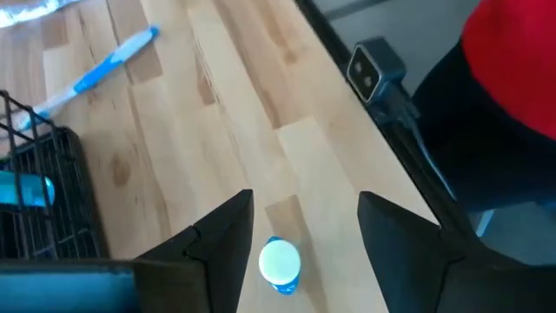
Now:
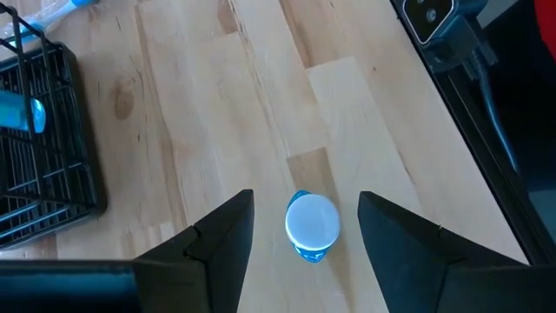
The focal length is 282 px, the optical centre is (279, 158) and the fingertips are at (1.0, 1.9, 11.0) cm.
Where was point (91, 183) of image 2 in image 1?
[96, 245]
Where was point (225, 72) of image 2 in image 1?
[207, 138]
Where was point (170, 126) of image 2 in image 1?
[163, 188]
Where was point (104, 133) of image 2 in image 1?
[105, 200]
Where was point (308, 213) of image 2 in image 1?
[277, 255]
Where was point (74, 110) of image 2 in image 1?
[78, 183]
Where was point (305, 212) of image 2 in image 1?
[274, 255]
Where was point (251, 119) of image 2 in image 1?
[232, 177]
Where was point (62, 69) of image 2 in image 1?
[67, 147]
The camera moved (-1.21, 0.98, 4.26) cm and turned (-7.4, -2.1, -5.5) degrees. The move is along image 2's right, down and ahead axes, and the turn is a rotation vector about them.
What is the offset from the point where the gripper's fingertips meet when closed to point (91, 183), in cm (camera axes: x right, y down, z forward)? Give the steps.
In image 1: (96, 245)
Lens distortion: small
Corrected for the turn = (96, 245) rotated by (7.4, 2.1, 5.5) degrees = (110, 189)
Shift in x = 110 − 91 = 19 px
Pixels from centre = 110 − 279 = -169 px
Depth = (focal length × move right − pixels from centre × move ahead) / shift = (282 × (-1.21) − (-169) × 4.26) / 19 = (-341.22 − (-719.94)) / 19 = 378.72 / 19 = 19.9 cm
Right of the camera = (x − centre x) × depth / focal length = (91 − 279) × 19.9 / 282 = -13.3 cm
Down from the camera = (y − centre y) × depth / focal length = (183 − 158) × 19.9 / 282 = 1.8 cm
Offset = (right, down, depth) − fingertips = (-13.3, 1.8, 19.9) − (1.0, 1.9, 11.0) = (-14.3, -0.1, 8.9) cm
Is that point where the fingertips would close? no
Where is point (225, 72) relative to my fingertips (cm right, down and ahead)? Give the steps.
In image 1: (207, 138)
Lens distortion: small
Corrected for the turn = (207, 138) rotated by (7.4, 2.1, 5.5) degrees = (221, 95)
Shift in y = 95 − 72 = 23 px
Pixels from centre = 95 − 158 = -63 px
Depth = (focal length × move down − pixels from centre × move ahead) / shift = (282 × 0.98 − (-63) × 4.26) / 23 = (276.36 − (-268.38)) / 23 = 544.74 / 23 = 23.7 cm
Right of the camera = (x − centre x) × depth / focal length = (225 − 279) × 23.7 / 282 = -4.5 cm
Down from the camera = (y − centre y) × depth / focal length = (72 − 158) × 23.7 / 282 = -7.2 cm
Offset = (right, down, depth) − fingertips = (-4.5, -7.2, 23.7) − (1.0, 1.9, 11.0) = (-5.5, -9.1, 12.7) cm
Is that point where the fingertips would close? no
